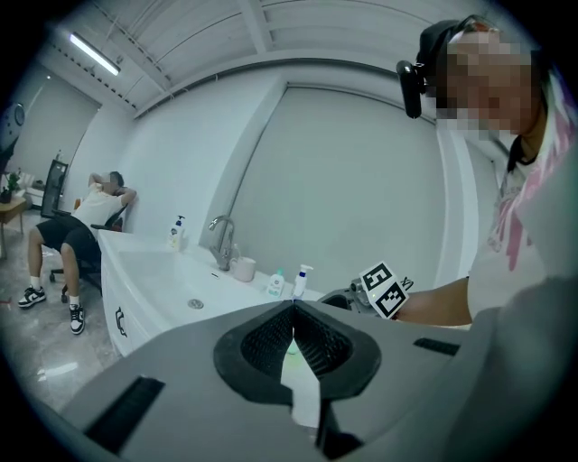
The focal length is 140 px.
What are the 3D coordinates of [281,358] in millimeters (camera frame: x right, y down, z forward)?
(-7, 93, 79)

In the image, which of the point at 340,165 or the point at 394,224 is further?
the point at 340,165

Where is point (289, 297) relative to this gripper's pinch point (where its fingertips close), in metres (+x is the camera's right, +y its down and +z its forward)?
(-0.014, 0.226, 0.437)

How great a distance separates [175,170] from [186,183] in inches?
9.95

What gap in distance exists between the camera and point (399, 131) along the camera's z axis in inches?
31.08

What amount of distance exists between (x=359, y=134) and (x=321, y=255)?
94.2 cm

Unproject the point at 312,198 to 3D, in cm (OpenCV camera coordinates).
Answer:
(13.3, -20.8, 83.8)

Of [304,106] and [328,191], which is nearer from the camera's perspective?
[328,191]

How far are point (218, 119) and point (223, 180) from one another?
63.8 cm

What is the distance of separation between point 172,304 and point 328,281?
30.31 inches

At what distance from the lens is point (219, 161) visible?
780mm

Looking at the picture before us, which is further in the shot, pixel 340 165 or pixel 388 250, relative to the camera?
pixel 340 165

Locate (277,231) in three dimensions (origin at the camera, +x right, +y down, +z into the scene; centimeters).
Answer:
(-8.2, -0.3, 85.0)

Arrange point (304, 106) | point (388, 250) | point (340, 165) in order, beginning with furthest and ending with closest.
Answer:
point (304, 106) → point (340, 165) → point (388, 250)

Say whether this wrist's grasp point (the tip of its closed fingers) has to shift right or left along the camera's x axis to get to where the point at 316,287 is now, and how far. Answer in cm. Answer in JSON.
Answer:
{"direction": "right", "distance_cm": 14.5}

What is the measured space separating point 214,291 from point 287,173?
0.814 m

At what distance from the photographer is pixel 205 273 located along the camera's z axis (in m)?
0.559

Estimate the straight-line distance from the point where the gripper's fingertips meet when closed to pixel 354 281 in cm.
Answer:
20.3

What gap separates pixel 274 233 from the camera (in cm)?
85.3

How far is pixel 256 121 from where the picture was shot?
0.864 m

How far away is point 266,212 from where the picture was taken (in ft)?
2.876

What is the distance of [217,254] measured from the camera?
0.534 m

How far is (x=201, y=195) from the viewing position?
0.769m

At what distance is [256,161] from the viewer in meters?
0.944

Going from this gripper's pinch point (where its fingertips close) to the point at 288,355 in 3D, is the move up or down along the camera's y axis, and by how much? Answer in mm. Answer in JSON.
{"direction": "down", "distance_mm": 204}

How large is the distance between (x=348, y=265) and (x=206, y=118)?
166.2 cm

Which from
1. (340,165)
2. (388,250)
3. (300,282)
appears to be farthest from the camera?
(340,165)
